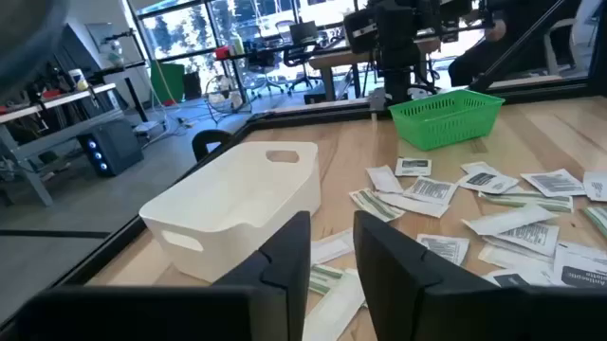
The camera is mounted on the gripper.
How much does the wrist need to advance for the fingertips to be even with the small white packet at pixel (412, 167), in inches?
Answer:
Roughly 13.8 in.
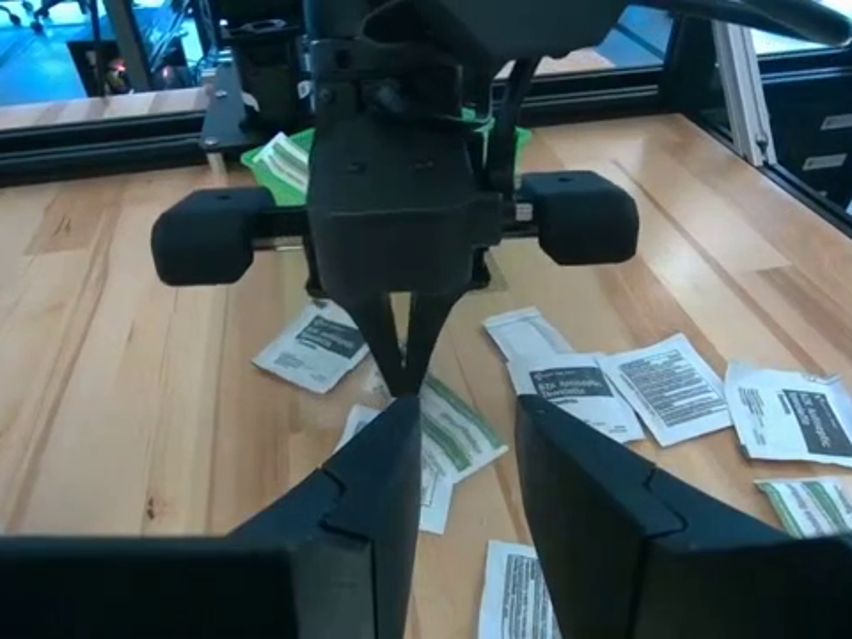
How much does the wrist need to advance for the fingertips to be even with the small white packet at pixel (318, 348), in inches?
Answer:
Roughly 7.6 in.
